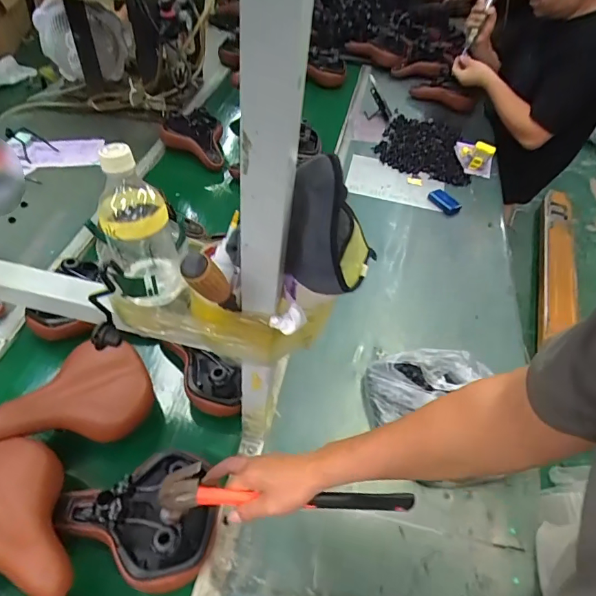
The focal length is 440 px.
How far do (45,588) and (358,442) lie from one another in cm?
43.6

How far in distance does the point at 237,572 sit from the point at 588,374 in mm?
566

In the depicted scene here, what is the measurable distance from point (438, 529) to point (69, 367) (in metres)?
0.677

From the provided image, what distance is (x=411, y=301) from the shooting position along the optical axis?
1.052 metres

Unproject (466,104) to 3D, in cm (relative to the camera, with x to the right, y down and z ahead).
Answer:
(69.3, -79.5, 181.7)

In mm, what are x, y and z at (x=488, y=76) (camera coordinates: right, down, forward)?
(732, -851, 1692)

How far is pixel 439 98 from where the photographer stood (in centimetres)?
175.2

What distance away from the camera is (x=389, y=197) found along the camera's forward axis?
4.294ft

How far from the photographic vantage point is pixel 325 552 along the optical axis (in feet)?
2.253

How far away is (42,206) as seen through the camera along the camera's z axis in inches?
47.44

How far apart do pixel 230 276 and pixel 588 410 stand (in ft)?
1.252

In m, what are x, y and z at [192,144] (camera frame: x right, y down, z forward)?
(-0.327, -0.474, 1.367)

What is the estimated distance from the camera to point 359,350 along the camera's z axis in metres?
0.934

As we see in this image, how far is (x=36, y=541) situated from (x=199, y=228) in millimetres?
751

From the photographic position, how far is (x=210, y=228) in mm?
1526

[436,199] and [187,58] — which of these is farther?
[187,58]

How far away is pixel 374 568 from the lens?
2.225ft

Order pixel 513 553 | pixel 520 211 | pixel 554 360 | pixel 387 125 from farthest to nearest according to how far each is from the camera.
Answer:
pixel 520 211 > pixel 387 125 > pixel 513 553 > pixel 554 360

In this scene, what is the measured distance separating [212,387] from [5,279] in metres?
0.360

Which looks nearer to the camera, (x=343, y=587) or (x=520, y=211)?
(x=343, y=587)

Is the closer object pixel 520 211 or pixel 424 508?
pixel 424 508

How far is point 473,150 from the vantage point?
4.638ft

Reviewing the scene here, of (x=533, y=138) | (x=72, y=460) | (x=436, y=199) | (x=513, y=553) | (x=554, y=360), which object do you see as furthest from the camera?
(x=533, y=138)
